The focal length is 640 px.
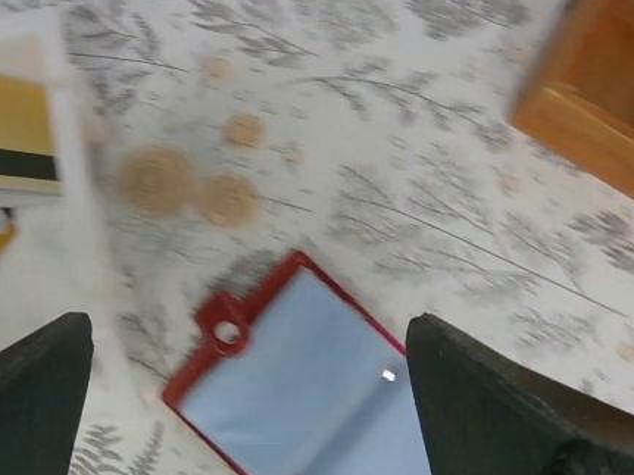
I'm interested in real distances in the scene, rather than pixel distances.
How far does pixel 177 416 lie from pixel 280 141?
15.3cm

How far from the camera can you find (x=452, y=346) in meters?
0.121

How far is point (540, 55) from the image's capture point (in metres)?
0.366

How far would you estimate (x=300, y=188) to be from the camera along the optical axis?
1.115 ft

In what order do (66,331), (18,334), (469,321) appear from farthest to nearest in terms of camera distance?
(469,321) → (18,334) → (66,331)

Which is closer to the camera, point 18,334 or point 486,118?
point 18,334

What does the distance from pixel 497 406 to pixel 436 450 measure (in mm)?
36

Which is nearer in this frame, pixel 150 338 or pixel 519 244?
pixel 150 338

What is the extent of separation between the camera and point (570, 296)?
349mm

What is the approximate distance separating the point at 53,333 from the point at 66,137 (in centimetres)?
15.2

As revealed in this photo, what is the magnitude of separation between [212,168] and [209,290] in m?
0.065

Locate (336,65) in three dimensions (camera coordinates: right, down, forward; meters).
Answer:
(0.009, -0.094, 0.352)

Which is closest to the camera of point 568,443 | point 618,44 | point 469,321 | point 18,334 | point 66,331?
point 568,443

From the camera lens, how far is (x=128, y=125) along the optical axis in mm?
334

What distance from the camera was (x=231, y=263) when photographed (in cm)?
33.0

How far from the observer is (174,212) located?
0.330 meters

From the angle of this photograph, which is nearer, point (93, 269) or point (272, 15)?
point (93, 269)

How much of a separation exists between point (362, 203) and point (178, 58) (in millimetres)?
127

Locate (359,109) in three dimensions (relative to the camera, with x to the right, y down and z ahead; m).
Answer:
(0.022, -0.069, 0.350)

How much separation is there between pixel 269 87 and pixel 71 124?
0.124 m

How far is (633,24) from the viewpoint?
368mm

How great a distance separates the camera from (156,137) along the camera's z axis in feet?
1.098

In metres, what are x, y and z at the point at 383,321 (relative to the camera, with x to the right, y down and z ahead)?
(0.033, 0.044, 0.336)
